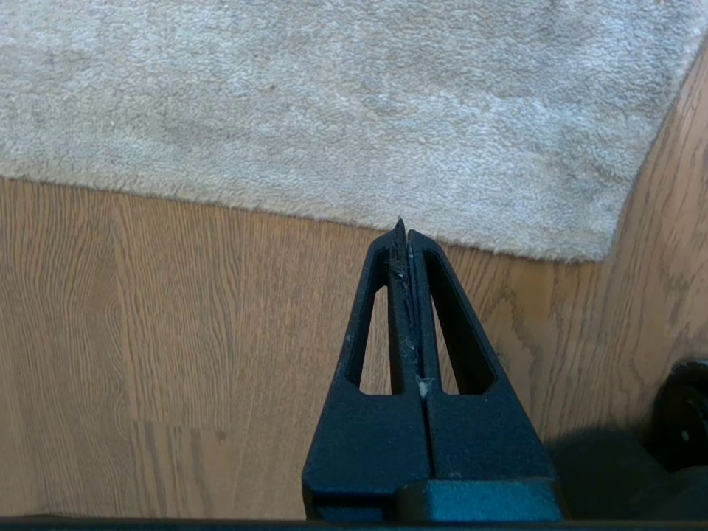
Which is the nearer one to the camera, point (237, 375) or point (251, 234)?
point (251, 234)

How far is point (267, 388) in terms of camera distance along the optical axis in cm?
55.0

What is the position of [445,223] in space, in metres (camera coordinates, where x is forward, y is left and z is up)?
(0.436, -0.083, 0.038)

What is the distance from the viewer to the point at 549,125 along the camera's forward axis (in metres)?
0.400

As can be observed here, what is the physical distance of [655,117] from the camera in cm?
39.7

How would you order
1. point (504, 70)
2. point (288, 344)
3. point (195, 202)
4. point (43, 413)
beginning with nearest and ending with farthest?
point (504, 70)
point (195, 202)
point (288, 344)
point (43, 413)

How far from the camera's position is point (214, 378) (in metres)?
0.549

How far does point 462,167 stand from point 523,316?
18.1 centimetres

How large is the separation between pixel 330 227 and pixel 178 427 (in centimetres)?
31.9

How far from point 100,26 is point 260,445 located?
0.466 meters

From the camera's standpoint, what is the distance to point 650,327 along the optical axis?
1.630ft

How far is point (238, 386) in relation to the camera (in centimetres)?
55.1

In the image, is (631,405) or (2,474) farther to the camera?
(2,474)

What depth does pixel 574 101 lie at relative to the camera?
39.4cm

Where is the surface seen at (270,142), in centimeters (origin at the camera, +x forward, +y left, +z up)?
(43.3, 7.5, 10.9)

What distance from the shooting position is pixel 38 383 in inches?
22.30

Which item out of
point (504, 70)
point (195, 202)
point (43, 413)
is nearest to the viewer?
point (504, 70)

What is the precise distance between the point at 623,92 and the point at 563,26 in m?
0.072

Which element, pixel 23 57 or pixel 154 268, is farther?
pixel 154 268

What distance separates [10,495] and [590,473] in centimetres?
71.6

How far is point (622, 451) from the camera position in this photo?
488 millimetres

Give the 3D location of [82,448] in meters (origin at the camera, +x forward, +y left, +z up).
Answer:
(0.600, 0.339, -0.230)

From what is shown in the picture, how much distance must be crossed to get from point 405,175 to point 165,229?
0.243 meters
